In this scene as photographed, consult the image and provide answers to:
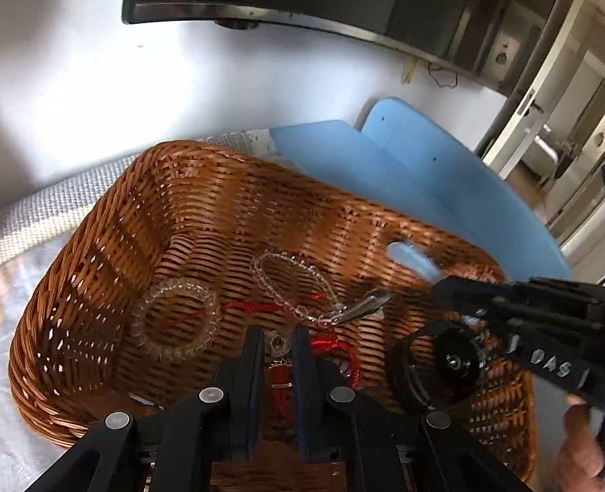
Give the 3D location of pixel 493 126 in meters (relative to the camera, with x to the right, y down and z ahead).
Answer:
(1.008, -0.622, 1.300)

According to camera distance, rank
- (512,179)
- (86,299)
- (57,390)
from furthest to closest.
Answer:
(512,179), (86,299), (57,390)

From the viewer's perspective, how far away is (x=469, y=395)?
163mm

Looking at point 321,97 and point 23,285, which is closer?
point 23,285

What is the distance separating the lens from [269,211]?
0.210m

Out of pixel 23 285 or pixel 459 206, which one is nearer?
pixel 23 285

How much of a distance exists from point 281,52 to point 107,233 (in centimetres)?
25.4

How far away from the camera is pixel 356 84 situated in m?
0.397

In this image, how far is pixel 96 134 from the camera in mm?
206

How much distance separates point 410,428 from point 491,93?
1233 mm

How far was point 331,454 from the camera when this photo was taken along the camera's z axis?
0.200 ft

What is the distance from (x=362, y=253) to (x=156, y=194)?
149 mm

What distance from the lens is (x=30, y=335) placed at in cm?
8.3

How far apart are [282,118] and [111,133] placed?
0.208 metres

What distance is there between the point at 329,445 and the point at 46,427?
0.329 ft

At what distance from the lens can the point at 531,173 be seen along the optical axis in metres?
3.740

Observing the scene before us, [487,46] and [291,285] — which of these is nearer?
[291,285]

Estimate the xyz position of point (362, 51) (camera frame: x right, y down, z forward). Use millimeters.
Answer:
(85, -259, 347)

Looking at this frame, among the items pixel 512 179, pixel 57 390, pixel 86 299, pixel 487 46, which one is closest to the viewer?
pixel 57 390

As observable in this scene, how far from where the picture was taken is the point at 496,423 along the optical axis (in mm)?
153

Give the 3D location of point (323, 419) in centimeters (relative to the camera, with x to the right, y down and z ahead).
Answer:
(0.6, 4.3, 6.8)

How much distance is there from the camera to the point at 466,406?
17.9 centimetres

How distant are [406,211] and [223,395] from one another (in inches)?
12.36
